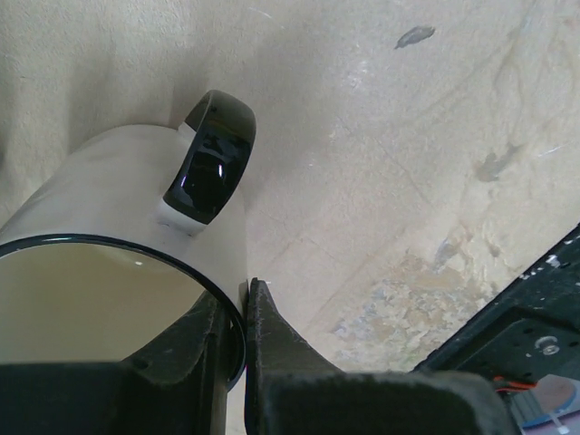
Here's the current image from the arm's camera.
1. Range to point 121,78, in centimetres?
15.0 cm
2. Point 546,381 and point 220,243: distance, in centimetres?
31.4 cm
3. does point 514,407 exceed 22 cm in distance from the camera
yes
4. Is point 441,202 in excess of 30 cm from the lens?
no
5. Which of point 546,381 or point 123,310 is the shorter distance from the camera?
point 123,310
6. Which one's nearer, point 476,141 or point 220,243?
point 220,243
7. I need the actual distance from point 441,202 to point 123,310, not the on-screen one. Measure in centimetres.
16.3 cm
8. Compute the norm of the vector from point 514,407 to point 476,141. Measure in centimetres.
26.1 cm
